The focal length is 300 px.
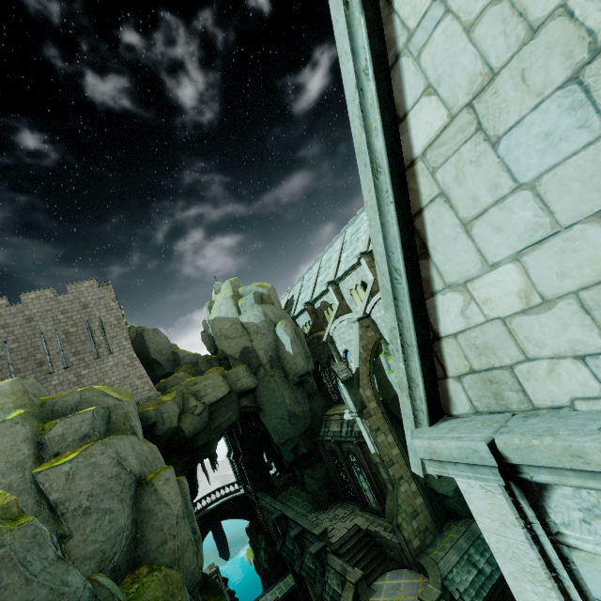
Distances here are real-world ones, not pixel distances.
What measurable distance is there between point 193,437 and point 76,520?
489 inches

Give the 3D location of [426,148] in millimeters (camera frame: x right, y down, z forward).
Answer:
(922, -1107, 2193)

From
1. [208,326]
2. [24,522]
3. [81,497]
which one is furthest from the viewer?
[208,326]

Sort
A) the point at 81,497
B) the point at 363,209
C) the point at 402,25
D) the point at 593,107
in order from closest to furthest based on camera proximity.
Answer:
the point at 593,107 → the point at 402,25 → the point at 81,497 → the point at 363,209

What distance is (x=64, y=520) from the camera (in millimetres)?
12320

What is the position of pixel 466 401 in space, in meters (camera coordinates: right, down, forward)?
(1.38, 0.84, 2.50)

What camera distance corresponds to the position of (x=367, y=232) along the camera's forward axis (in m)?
28.0

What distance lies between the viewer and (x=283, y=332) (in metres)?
28.6

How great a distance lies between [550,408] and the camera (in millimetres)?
1986

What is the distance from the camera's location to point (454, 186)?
2109 millimetres

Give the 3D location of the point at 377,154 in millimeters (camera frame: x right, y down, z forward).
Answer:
(606, -1142, 2350)

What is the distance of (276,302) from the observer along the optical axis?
32.0m

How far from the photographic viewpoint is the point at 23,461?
13.1 metres

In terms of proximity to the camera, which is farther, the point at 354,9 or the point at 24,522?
the point at 24,522

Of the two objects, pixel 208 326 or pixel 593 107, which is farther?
pixel 208 326

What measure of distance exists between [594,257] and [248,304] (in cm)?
3010

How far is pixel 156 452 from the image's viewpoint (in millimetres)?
17172

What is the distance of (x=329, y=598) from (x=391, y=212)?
1072 inches

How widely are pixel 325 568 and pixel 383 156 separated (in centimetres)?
2789

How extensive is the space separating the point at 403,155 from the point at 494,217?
86 cm

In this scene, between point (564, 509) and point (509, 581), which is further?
point (509, 581)

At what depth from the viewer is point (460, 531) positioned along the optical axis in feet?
61.8

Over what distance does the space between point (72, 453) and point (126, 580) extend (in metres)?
5.69
